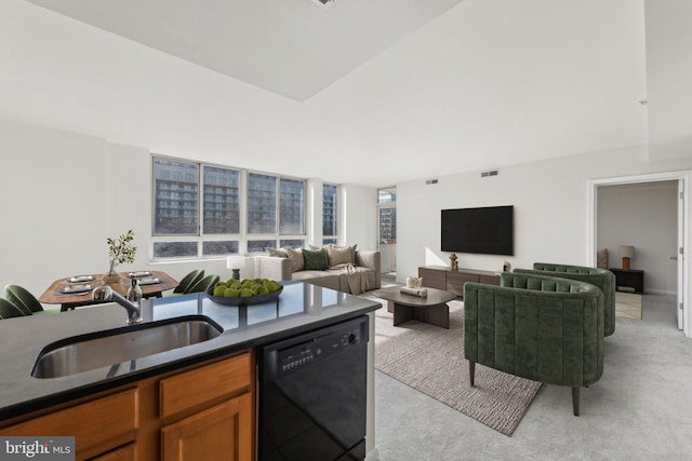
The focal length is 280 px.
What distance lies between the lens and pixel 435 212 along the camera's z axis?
6.20 m

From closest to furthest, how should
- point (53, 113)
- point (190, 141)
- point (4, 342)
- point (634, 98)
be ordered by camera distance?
point (4, 342)
point (634, 98)
point (53, 113)
point (190, 141)

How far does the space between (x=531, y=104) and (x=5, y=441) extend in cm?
366

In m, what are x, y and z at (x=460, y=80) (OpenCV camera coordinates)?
(0.91, -1.21, 2.28)

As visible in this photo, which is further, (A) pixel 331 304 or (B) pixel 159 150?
(B) pixel 159 150

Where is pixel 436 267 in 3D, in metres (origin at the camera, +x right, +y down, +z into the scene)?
(1.85, 0.75, 5.84)

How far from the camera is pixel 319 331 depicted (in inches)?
47.6

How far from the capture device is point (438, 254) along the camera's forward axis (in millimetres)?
6160

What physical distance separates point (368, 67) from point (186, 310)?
2.01 meters

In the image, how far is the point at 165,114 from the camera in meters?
3.00

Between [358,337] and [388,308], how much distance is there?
283 cm

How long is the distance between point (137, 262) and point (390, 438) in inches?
169

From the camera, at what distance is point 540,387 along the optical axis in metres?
2.29

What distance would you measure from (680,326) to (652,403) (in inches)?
96.1

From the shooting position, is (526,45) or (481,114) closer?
(526,45)

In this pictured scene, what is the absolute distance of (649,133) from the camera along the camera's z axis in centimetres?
279

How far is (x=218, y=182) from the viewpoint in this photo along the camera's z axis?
5.31 meters

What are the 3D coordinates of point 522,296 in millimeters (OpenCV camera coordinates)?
(1242, 464, 1999)

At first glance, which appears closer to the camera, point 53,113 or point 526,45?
point 526,45

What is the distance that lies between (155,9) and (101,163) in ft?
12.0

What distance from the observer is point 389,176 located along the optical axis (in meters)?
6.21

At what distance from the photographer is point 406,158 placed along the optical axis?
15.4 feet

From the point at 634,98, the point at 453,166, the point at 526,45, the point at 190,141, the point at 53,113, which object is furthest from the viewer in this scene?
the point at 453,166
